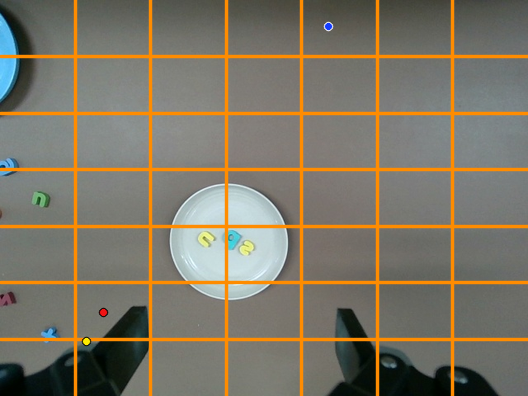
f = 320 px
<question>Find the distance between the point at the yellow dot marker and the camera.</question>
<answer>592 mm.</answer>
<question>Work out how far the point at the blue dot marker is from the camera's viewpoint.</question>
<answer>516 mm.</answer>
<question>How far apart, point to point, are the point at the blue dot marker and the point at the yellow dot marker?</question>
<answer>705 mm.</answer>
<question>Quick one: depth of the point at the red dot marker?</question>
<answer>584 mm.</answer>
